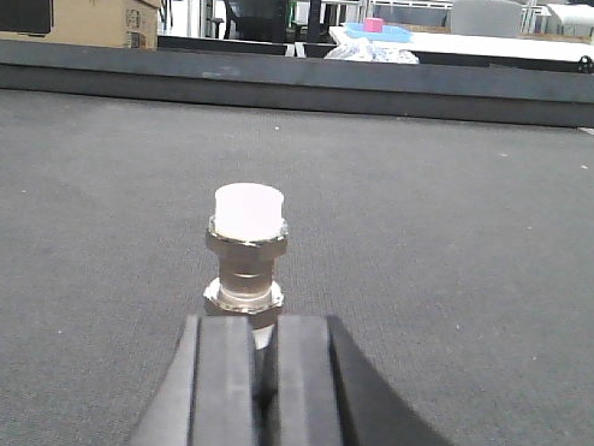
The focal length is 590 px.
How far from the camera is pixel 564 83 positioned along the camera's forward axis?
95.2 centimetres

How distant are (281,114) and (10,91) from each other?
16.63 inches

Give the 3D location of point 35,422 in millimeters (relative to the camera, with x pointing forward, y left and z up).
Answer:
(292, 129, -98)

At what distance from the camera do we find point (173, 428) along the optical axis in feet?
0.273

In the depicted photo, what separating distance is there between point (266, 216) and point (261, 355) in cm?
16.8

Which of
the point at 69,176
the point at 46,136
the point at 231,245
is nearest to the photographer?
the point at 231,245

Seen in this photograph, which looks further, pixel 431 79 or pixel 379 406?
pixel 431 79

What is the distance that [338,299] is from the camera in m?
0.425

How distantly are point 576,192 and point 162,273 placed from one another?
48.2 centimetres

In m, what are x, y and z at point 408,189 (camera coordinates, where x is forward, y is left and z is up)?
(0.647, -0.119, 0.036)

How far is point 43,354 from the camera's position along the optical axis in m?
0.340

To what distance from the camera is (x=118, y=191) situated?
0.574 meters

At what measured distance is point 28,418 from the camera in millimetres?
294

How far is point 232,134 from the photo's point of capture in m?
0.782

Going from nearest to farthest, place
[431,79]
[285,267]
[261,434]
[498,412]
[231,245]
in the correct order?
[261,434], [231,245], [498,412], [285,267], [431,79]

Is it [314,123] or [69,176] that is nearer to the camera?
[69,176]

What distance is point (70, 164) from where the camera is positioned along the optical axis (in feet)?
2.079

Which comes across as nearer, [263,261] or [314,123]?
[263,261]

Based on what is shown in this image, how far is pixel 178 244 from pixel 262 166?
217mm

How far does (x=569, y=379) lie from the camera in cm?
36.8

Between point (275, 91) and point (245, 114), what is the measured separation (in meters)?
0.084

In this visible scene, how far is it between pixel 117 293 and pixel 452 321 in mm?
229

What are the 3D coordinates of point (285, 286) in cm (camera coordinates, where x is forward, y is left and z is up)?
(43.6, 0.9, -4.7)
